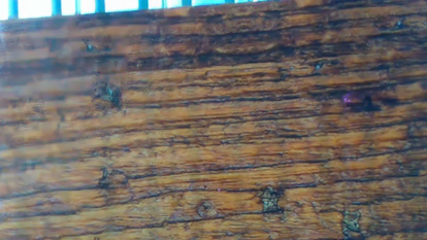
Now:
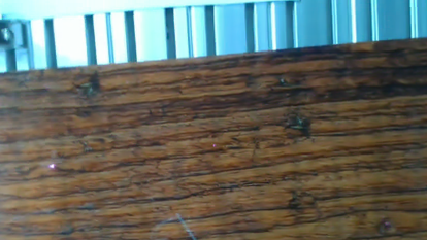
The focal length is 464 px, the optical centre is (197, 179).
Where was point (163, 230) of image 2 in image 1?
out of view
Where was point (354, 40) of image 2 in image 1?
[167, 5]
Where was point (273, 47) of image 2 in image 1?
[80, 10]
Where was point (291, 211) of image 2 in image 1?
[101, 191]
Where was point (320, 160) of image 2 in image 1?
[132, 134]
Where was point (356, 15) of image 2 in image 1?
out of view
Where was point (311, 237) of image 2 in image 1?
[124, 220]
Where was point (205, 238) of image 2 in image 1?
[3, 222]
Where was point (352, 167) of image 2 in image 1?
[167, 142]
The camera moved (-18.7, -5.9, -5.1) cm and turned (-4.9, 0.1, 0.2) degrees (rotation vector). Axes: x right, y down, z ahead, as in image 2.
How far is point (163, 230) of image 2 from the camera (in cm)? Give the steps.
Match in image 1: out of view, so can't triangulate
Depth ≈ 48.0 cm
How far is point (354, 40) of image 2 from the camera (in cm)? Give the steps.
Match in image 1: (167, 5)
Lens distortion: small
Without the rotation = (167, 5) rotated by (4.9, -0.1, -0.2) degrees = (164, -42)
Parallax in x = 164 − 354 = -190 px
Pixels from centre = 164 − 197 = -33 px
Depth = (focal length × move right − pixels from centre × move ahead) / parallax = (464 × (-18.7) − (-33) × (-5.1)) / (-190) = (-8676.8 − 168.3) / (-190) = -8845.1 / (-190) = 46.6 cm
